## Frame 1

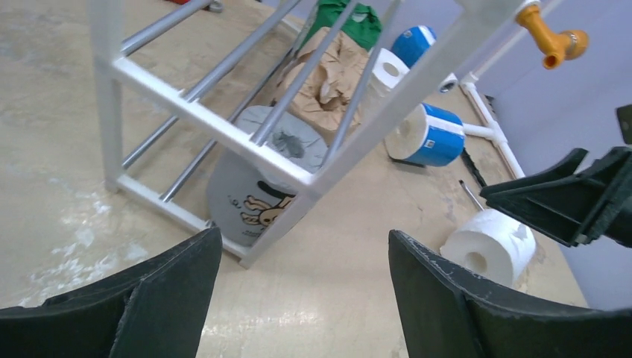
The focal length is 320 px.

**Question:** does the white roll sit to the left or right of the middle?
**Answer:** right

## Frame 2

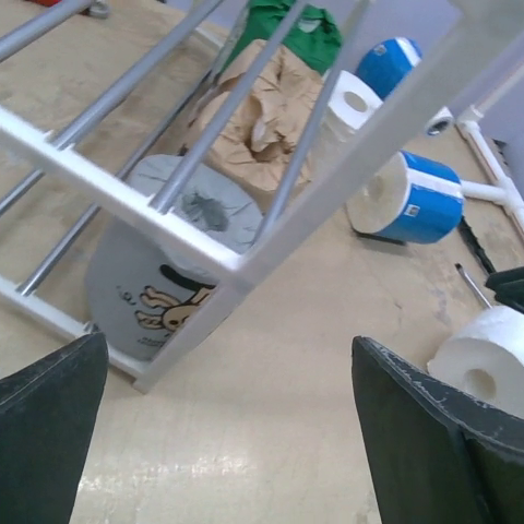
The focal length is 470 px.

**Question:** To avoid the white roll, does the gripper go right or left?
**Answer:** left

